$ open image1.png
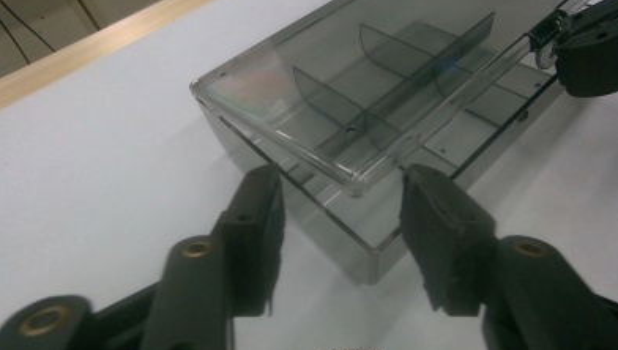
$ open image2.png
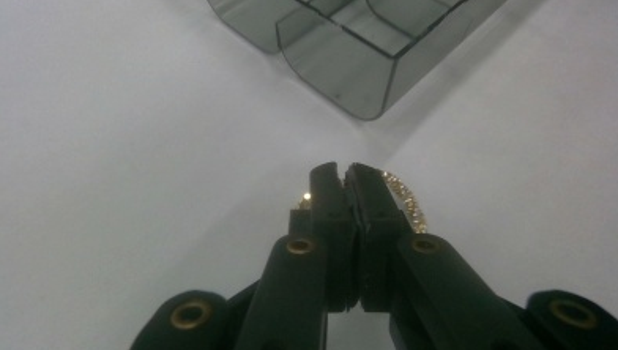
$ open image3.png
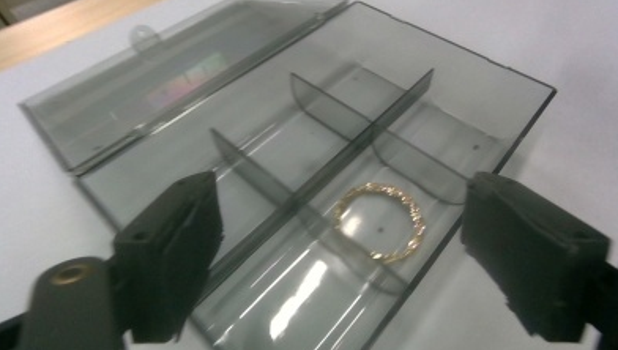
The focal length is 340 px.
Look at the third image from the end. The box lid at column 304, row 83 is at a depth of 21 centimeters.
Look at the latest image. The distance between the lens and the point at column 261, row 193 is 18 centimeters.
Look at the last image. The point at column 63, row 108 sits 22 centimeters from the camera.
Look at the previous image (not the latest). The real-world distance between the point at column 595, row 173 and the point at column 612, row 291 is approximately 5 centimeters.
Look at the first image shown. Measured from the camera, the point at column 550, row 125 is 19 centimeters away.
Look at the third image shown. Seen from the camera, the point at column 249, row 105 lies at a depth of 22 centimeters.
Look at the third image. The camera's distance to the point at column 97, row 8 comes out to 33 centimeters.
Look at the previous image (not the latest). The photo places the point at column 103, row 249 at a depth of 13 centimeters.
